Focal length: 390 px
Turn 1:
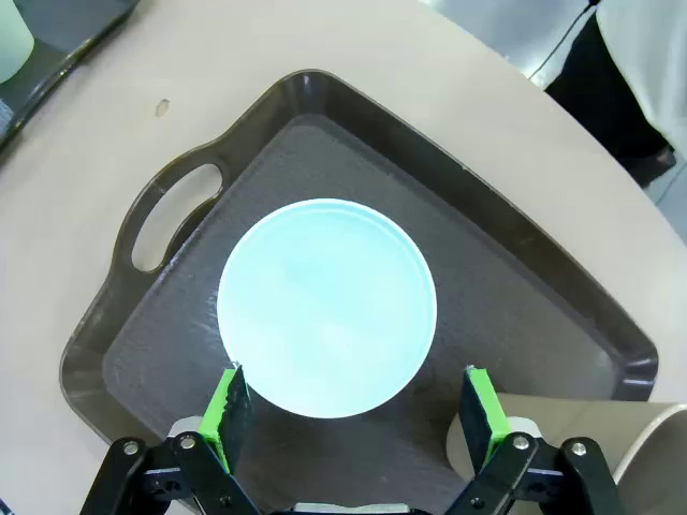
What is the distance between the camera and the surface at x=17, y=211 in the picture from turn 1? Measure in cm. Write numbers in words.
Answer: twenty-three centimetres
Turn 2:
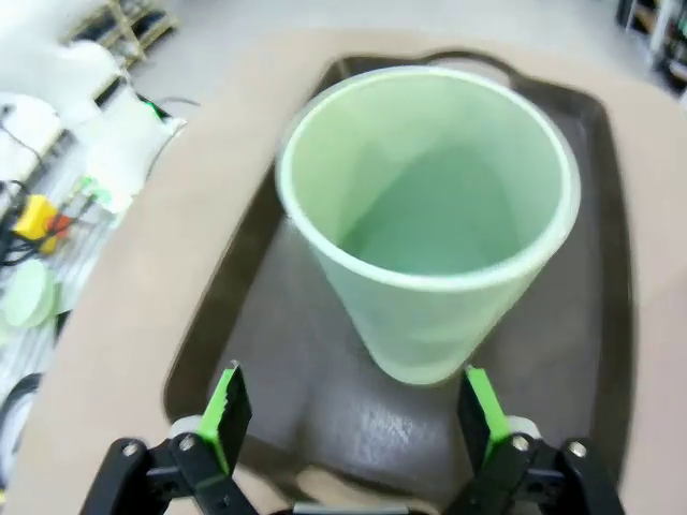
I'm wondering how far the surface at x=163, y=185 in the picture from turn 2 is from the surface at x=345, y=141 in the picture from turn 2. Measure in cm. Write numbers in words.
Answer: twenty-eight centimetres
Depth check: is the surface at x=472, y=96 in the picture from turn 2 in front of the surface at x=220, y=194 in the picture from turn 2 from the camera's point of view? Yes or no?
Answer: yes
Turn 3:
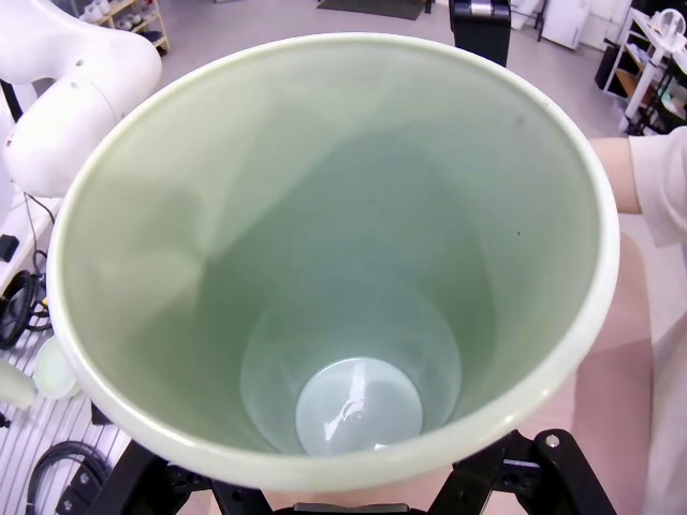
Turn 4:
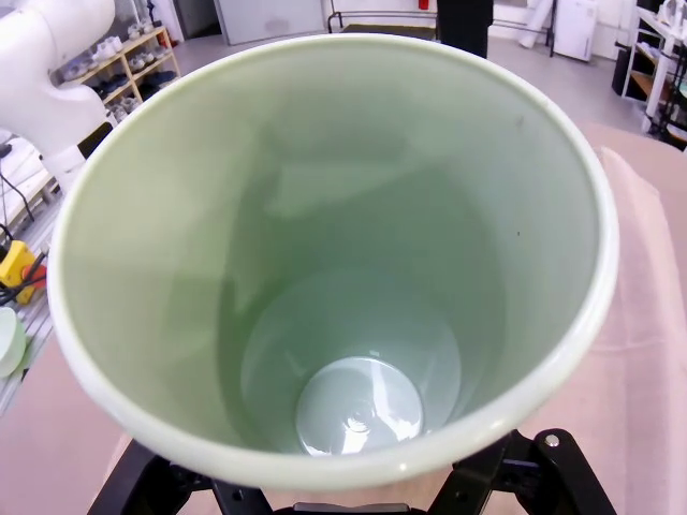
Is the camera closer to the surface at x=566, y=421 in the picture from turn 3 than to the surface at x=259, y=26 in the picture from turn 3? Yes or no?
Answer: yes
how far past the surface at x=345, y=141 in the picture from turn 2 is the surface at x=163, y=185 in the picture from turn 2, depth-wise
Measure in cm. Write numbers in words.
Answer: twenty-one centimetres
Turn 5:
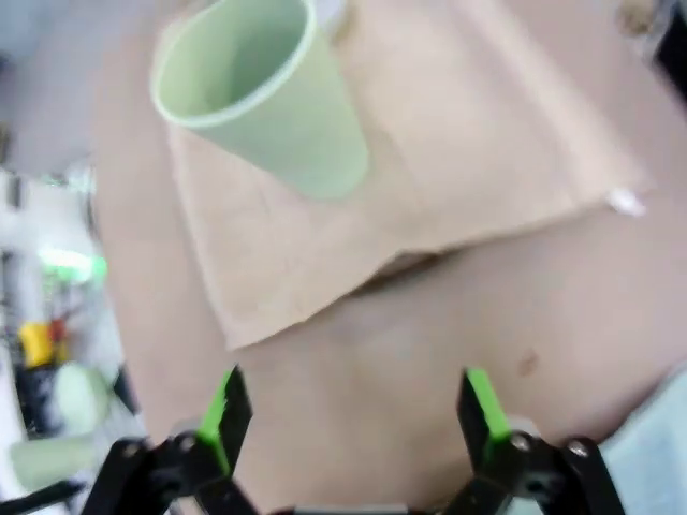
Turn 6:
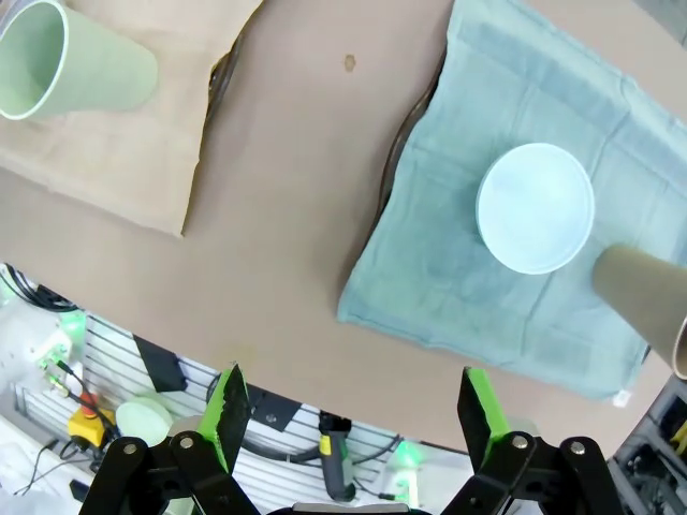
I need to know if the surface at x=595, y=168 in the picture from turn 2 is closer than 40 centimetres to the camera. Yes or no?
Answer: yes
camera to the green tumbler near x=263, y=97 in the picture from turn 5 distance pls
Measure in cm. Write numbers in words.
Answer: fifteen centimetres
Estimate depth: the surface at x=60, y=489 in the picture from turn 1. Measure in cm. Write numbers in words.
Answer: twenty centimetres
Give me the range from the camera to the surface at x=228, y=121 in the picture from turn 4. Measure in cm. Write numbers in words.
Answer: ten centimetres
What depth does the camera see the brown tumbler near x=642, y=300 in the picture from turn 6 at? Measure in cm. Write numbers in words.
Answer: twenty-eight centimetres
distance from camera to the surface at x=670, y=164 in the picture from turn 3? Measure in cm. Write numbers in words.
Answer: twenty-eight centimetres
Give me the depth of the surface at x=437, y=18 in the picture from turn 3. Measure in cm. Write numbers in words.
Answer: two hundred seventy-five centimetres
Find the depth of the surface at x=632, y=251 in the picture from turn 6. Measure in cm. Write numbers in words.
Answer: thirty-two centimetres
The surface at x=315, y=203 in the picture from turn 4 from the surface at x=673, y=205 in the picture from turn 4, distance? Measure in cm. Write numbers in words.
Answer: thirty-five centimetres
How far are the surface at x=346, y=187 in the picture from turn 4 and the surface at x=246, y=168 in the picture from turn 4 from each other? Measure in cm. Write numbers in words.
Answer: three centimetres
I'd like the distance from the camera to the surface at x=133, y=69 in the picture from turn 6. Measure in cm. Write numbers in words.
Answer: twenty-six centimetres
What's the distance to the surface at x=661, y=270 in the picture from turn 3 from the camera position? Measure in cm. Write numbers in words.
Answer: one hundred forty-seven centimetres
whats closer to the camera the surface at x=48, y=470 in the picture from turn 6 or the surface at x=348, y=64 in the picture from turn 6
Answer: the surface at x=348, y=64 in the picture from turn 6
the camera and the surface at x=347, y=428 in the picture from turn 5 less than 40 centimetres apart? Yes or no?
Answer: yes
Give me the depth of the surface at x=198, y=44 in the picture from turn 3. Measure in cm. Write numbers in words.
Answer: two hundred fifty-eight centimetres
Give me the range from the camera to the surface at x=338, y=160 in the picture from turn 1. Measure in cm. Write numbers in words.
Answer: twenty-six centimetres
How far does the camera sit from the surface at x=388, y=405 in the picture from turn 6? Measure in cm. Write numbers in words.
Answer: forty-three centimetres
